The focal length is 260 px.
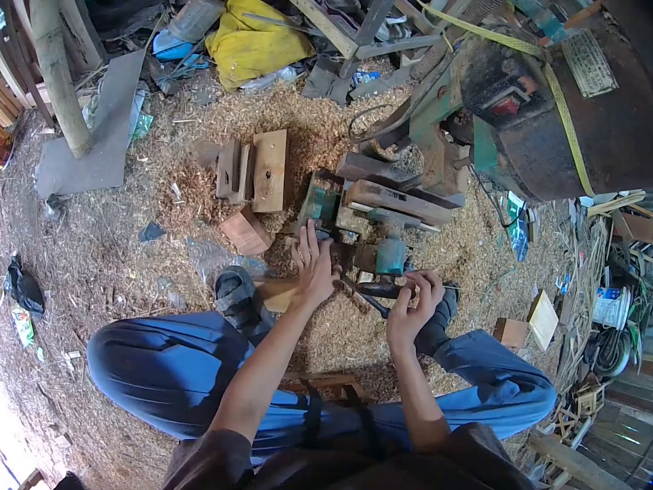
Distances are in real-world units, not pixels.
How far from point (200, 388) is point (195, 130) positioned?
671 mm

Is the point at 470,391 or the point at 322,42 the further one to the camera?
the point at 322,42

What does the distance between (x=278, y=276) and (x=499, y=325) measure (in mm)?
842

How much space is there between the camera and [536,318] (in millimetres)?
875

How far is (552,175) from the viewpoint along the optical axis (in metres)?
0.131

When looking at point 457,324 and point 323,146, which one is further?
point 457,324

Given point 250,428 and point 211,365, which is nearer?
point 250,428

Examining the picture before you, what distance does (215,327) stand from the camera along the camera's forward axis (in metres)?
0.491

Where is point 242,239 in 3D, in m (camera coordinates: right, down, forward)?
(-0.200, -0.015, 0.611)

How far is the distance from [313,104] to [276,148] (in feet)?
0.620

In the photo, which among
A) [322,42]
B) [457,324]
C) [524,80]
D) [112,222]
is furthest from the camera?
[457,324]

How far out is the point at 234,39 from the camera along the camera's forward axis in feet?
1.878

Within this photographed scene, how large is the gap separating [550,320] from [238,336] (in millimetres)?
1385

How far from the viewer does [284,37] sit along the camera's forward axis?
1.909 feet

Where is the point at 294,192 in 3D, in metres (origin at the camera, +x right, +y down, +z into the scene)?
(-0.076, -0.126, 0.622)

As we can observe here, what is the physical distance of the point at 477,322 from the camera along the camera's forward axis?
0.833 meters

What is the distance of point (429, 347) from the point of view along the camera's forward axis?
664 millimetres

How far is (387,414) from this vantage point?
421 millimetres

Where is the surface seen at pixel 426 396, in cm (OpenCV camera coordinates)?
(17.0, 25.1, 36.6)

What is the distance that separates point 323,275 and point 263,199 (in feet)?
0.744

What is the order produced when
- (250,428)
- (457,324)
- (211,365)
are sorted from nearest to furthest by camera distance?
(250,428), (211,365), (457,324)

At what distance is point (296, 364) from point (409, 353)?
0.419m

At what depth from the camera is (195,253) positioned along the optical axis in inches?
24.89
